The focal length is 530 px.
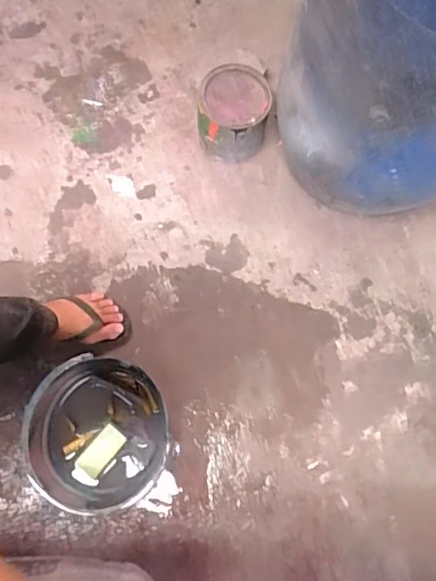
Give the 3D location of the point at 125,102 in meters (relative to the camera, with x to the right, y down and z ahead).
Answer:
(-0.241, -0.487, 1.342)

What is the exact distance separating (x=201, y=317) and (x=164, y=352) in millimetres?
116

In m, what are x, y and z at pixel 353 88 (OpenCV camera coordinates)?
(0.222, -0.332, 0.851)

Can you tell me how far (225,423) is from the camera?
3.935 feet

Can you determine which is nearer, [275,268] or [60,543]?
[60,543]

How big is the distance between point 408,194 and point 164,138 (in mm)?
621

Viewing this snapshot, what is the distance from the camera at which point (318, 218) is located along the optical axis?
1316mm

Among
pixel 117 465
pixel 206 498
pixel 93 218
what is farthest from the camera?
pixel 93 218

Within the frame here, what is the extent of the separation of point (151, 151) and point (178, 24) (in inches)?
17.76

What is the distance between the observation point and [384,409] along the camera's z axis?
1.23 meters

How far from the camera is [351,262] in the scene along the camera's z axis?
1.29m

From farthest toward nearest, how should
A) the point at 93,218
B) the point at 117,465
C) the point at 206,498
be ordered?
the point at 93,218 → the point at 206,498 → the point at 117,465

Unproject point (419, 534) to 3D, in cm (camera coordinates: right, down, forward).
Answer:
(42.1, 50.7, 115.0)

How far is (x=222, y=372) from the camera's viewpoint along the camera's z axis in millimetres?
1225

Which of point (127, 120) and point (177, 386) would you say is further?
point (127, 120)

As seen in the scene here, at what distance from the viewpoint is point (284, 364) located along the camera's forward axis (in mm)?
1228

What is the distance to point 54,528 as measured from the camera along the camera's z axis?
1.13m

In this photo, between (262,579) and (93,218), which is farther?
(93,218)

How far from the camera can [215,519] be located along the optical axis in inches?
44.96

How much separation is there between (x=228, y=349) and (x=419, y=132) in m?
0.63

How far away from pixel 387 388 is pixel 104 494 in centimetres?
66.0

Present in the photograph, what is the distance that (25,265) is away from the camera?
1.23 metres

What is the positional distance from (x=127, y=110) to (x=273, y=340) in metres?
0.69
